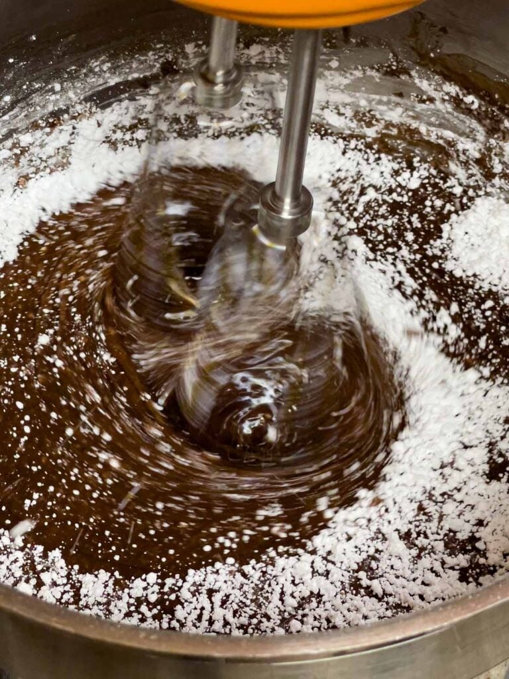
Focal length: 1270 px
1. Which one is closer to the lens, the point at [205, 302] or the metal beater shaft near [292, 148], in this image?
metal beater shaft near [292, 148]
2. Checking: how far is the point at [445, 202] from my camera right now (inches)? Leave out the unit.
19.5
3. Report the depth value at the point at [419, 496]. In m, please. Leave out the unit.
0.409
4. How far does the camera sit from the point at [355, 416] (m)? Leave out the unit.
0.429
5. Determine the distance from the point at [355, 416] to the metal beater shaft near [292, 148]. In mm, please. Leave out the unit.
97
